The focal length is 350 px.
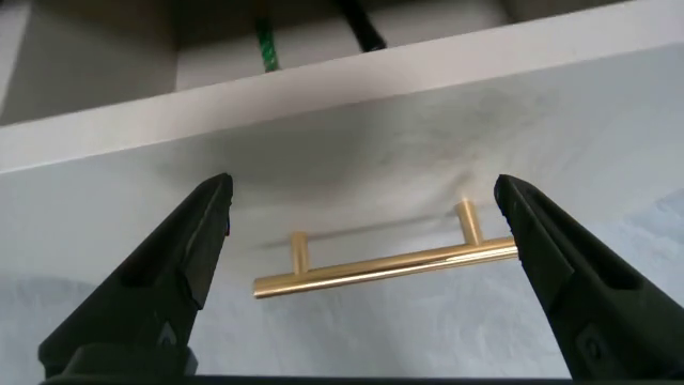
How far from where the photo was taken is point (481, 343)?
0.59 metres

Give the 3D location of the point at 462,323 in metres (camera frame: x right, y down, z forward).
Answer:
(0.214, 0.231, 0.613)

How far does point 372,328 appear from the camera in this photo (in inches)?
24.99

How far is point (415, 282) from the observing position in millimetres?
650

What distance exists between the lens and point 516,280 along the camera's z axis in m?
0.62

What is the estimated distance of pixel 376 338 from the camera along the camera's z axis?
0.63 metres

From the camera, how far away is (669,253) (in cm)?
60.6

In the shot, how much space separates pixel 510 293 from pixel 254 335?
0.48m

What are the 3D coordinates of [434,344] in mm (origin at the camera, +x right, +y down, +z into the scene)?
(163, 266, 606)

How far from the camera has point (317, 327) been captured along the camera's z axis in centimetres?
64.9

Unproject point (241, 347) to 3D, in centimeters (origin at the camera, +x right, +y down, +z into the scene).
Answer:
(-19.0, 29.3, 65.9)

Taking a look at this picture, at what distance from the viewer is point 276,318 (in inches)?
26.32

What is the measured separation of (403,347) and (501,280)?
214mm

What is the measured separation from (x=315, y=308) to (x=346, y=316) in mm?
61

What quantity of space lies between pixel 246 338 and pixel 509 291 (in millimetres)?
494

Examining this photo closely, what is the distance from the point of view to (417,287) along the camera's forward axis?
0.65 m

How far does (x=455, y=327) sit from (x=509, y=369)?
10.2 centimetres

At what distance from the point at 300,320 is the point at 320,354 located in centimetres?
7.0
